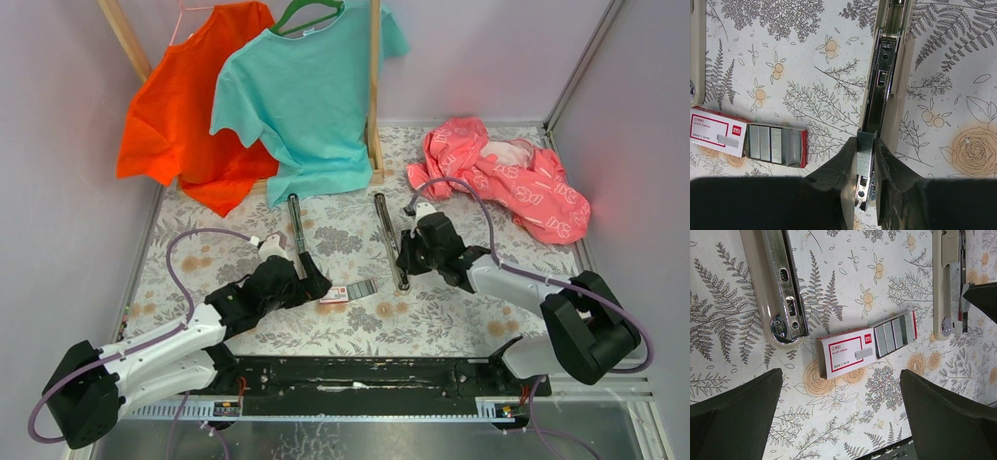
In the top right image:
The single staple strip at x=865, y=158 is how far from the camera? A rough figure will do. Spell it out.
=> Fifteen centimetres
